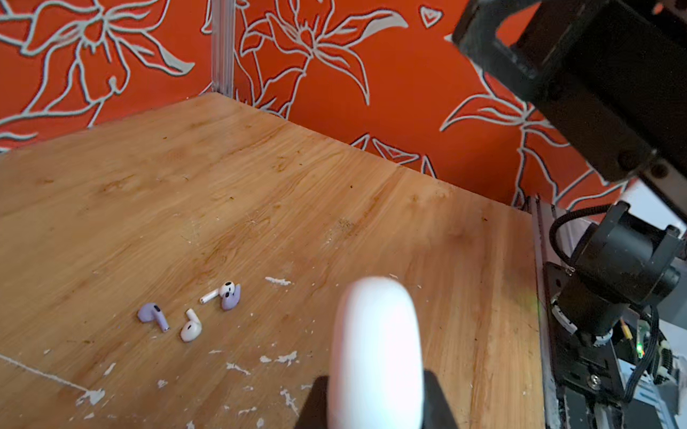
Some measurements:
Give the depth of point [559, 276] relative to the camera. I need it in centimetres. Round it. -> 49 cm
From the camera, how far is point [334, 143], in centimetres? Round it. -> 72 cm
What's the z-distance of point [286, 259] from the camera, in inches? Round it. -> 17 in
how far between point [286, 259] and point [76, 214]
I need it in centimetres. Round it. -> 25 cm
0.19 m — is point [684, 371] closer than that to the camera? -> no
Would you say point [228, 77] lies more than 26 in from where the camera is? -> yes
